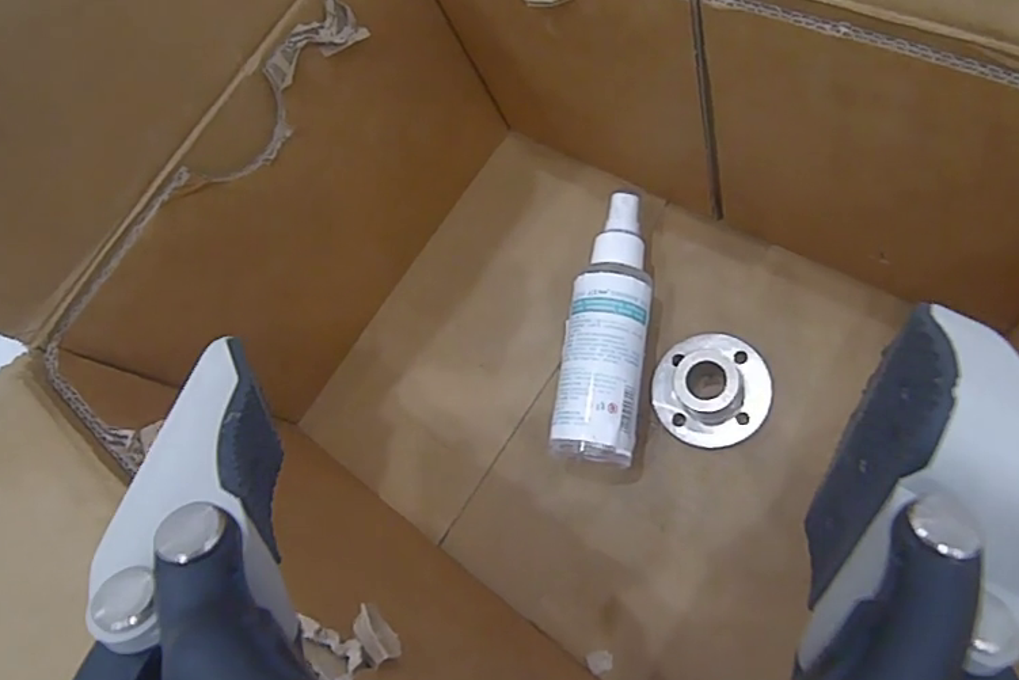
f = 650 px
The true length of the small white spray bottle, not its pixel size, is 13.8cm.
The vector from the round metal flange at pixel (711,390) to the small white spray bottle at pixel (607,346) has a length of 5.8cm.
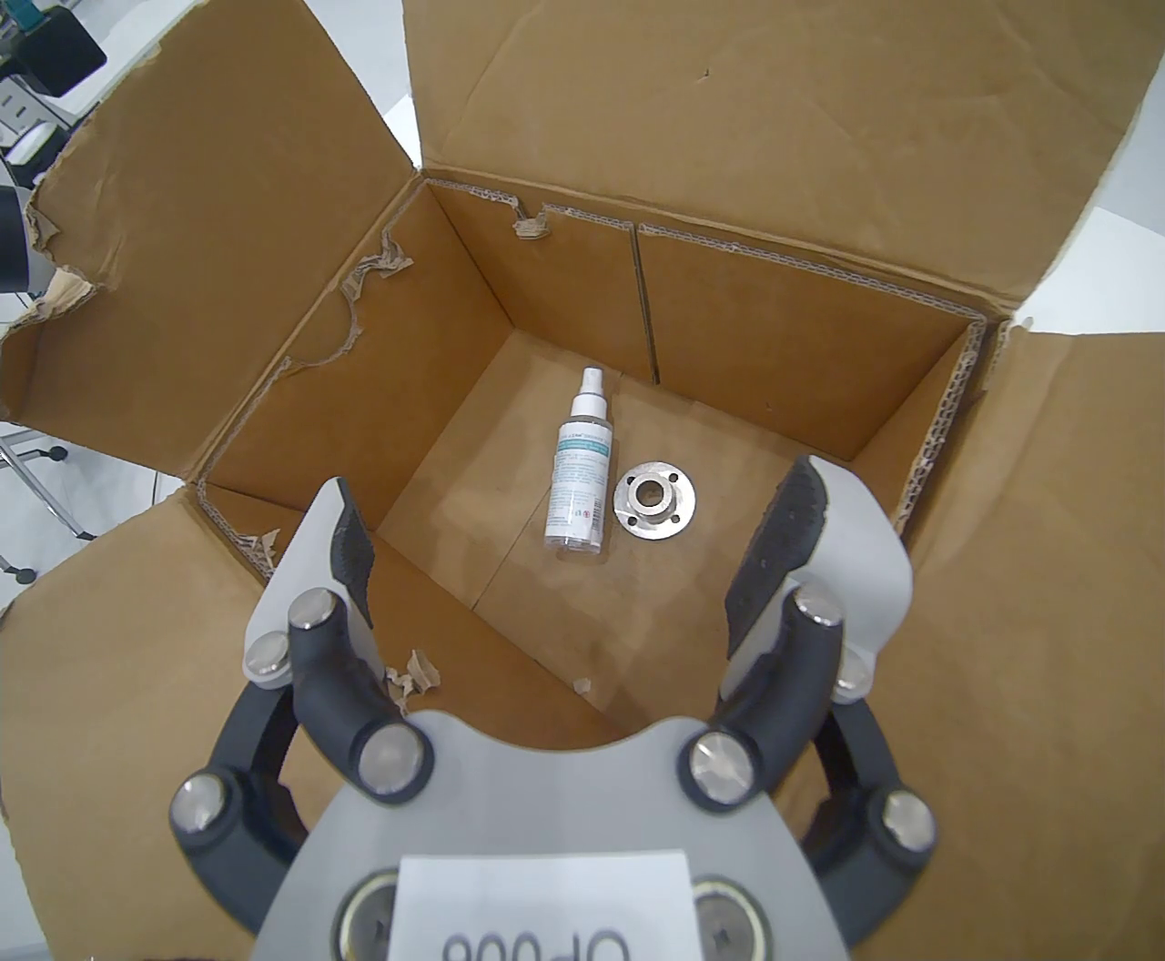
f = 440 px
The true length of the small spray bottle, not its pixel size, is 14.0cm.
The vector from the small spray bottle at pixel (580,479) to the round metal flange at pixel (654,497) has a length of 5.8cm.
